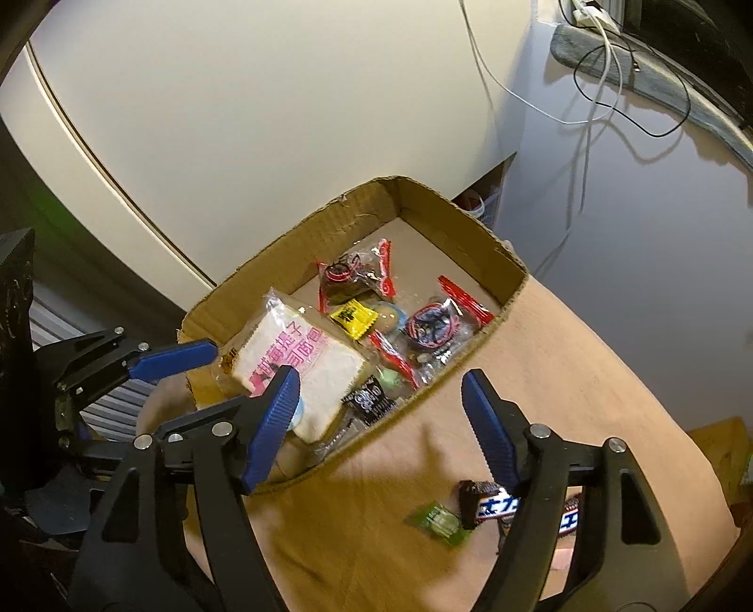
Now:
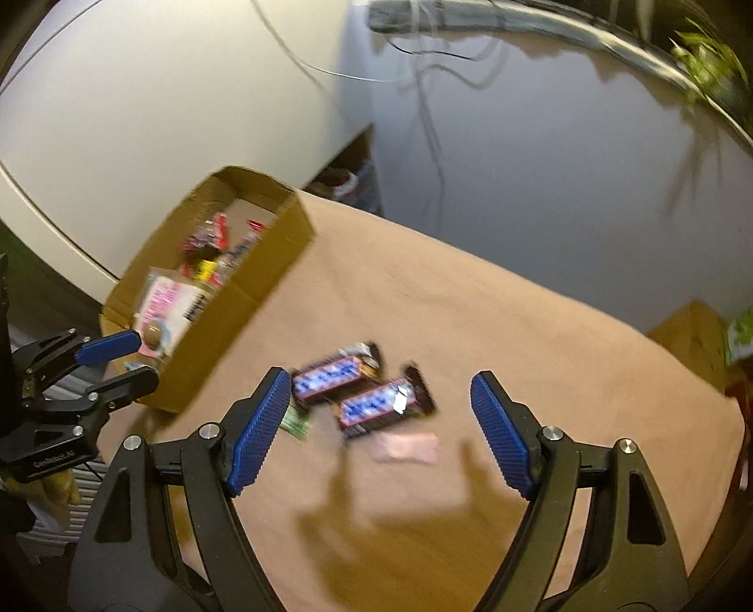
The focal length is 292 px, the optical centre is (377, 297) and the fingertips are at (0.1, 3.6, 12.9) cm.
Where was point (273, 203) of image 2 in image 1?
[452, 245]
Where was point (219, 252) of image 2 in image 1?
[378, 296]
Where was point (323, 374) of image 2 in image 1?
[511, 500]
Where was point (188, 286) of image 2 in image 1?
[336, 342]
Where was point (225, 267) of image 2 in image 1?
[396, 329]
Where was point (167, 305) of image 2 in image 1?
[298, 360]
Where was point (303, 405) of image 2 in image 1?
[476, 522]
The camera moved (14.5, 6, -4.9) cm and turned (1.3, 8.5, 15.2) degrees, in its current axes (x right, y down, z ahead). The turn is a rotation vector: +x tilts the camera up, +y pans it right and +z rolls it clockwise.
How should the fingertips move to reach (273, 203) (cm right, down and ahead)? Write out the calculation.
In image 1: (452, 245)
Lens distortion: too large to triangulate
Depth ≈ 31.0 cm
Right of the camera ≈ -12.1 cm
Down from the camera ≈ -10.9 cm
Offset = (right, down, depth) − fingertips = (-12.1, -10.9, 31.0) − (0.1, 3.6, 12.9) = (-12.2, -14.5, 18.1) cm
Between the fingers? no
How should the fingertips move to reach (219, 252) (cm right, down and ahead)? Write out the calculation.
In image 1: (378, 296)
Lens distortion: too large to triangulate
Depth ≈ 29.4 cm
Right of the camera ≈ -18.0 cm
Down from the camera ≈ -5.1 cm
Offset = (right, down, depth) − fingertips = (-18.0, -5.1, 29.4) − (0.1, 3.6, 12.9) = (-18.1, -8.7, 16.5) cm
Between the fingers? no
